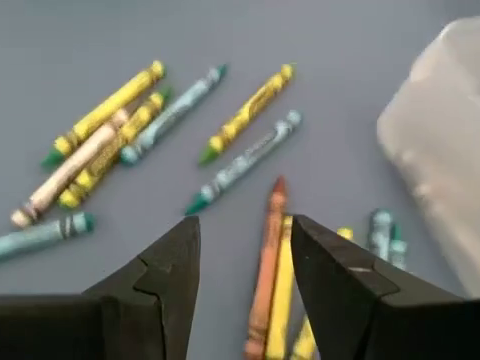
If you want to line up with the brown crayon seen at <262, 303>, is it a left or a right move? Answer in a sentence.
The answer is right.
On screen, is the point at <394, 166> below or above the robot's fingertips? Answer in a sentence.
In the 2D image, the point at <394, 166> is above the robot's fingertips.
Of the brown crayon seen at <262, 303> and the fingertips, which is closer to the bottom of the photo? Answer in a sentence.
The brown crayon seen at <262, 303> is nearer the bottom of the photo than the fingertips.
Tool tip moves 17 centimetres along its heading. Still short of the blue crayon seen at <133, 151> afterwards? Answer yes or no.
No
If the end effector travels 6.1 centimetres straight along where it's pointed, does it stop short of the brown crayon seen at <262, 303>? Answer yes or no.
No
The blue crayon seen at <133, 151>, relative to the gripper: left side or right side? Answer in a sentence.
For the blue crayon seen at <133, 151>, it's left.
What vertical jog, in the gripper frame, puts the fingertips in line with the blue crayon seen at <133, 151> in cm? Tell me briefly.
Roughly 0.8 centimetres up.
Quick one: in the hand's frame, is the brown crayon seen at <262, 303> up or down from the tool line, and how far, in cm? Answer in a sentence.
The gripper should go 5.1 centimetres down.
